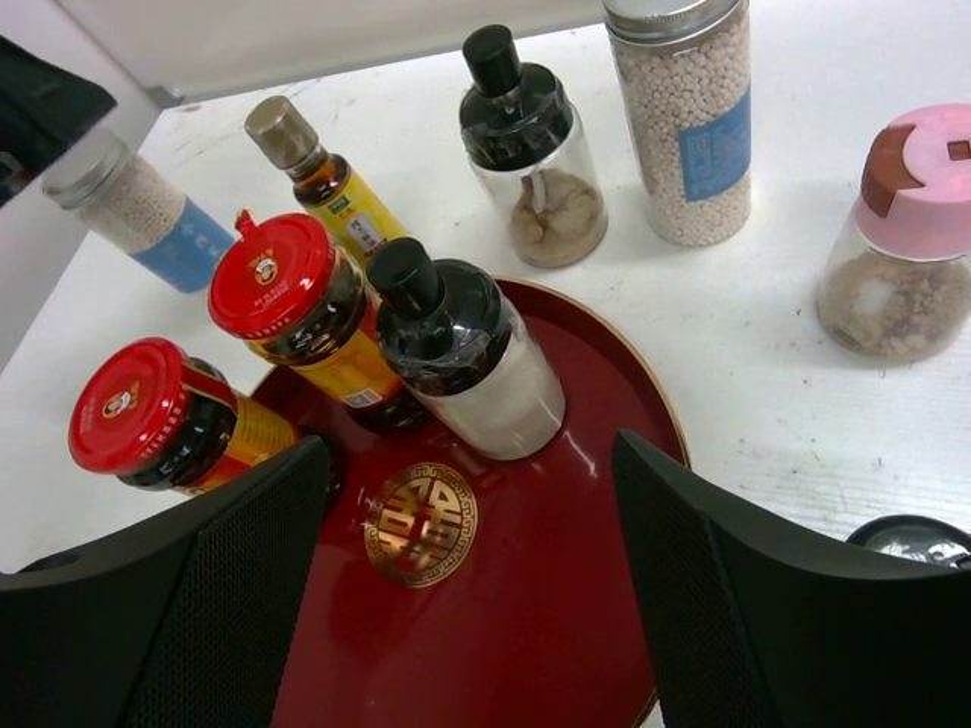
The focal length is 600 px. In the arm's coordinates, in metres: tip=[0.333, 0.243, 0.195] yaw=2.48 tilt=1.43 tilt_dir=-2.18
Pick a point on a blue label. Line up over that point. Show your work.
Blue label: at (185, 247)
Going straight down, the gripper lands at: (614, 581)
Error right in the image ≈ -0.258 m
Error up in the image ≈ 0.232 m
Image right, in the arm's axes = (cos(yaw), sin(yaw)) = (cos(2.48), sin(2.48)) = (-0.789, 0.614)
Image up, in the arm's axes = (-sin(yaw), cos(yaw)) = (-0.614, -0.789)
Move = error right · image right + error up · image up = -0.258 · (-0.789, 0.614) + 0.232 · (-0.614, -0.789) = (0.061, -0.341) m
Goal = tip + move = (0.333, 0.243) + (0.061, -0.341) = (0.394, -0.098) m
Length of the move = √(0.061² + (-0.341)²) = 0.346 m
Lined up before moving (within 0.02 m)? 0.346 ≥ 0.02, so no
